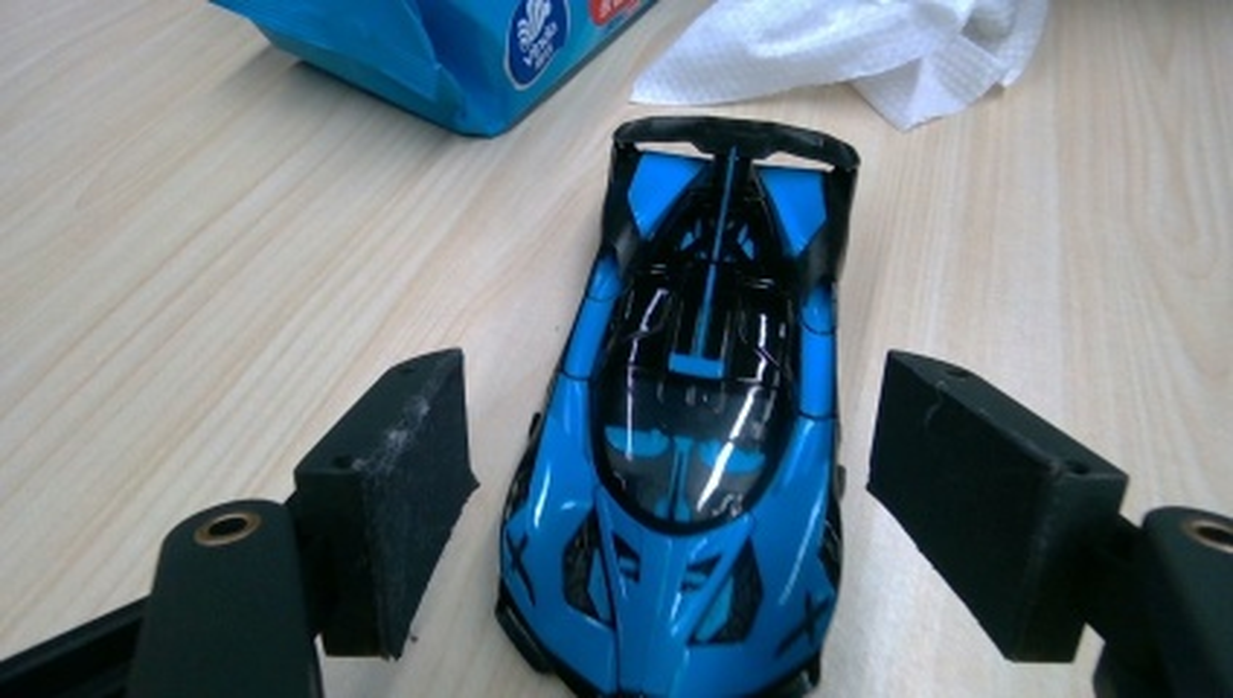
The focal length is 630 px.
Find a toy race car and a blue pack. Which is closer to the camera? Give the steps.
Toy race car: pixel (673, 533), depth ≈ 12.2 cm
Blue pack: pixel (463, 59), depth ≈ 20.5 cm
Depths: 12.2 < 20.5
Closer: toy race car
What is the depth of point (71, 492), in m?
0.156
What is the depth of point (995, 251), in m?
0.193
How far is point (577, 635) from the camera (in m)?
0.118
